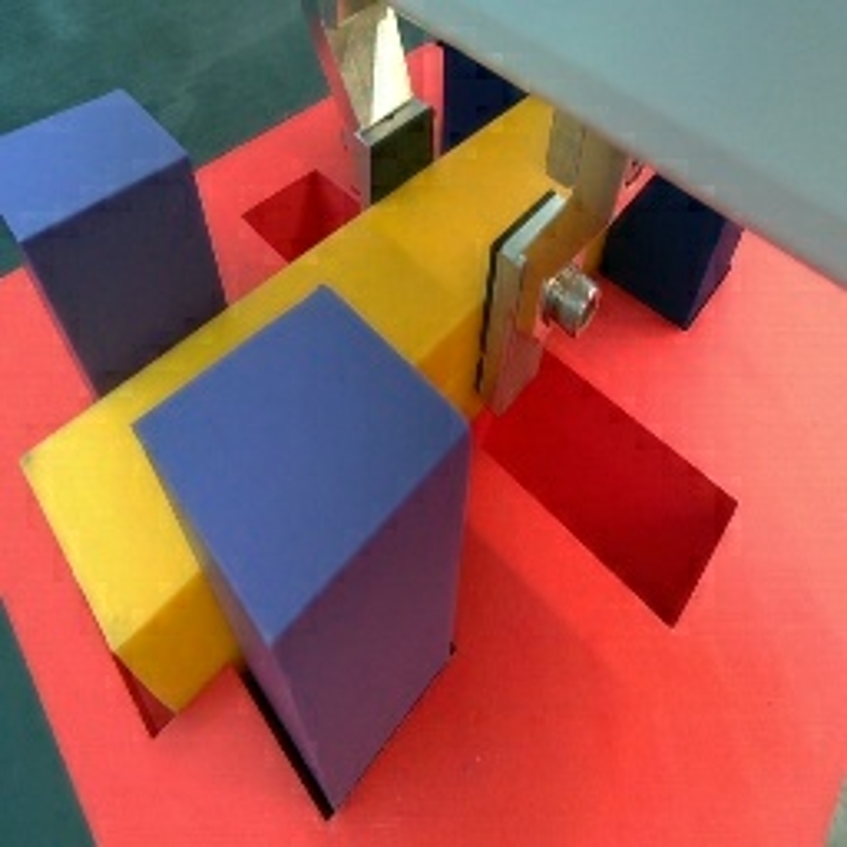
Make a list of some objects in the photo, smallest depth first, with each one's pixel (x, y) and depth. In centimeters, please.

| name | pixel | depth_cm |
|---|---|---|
| blue block | [319, 478] | 5.7 |
| blue block | [100, 203] | 9.2 |
| red board | [564, 709] | 10.0 |
| blue block | [666, 249] | 14.6 |
| blue block | [474, 94] | 17.3 |

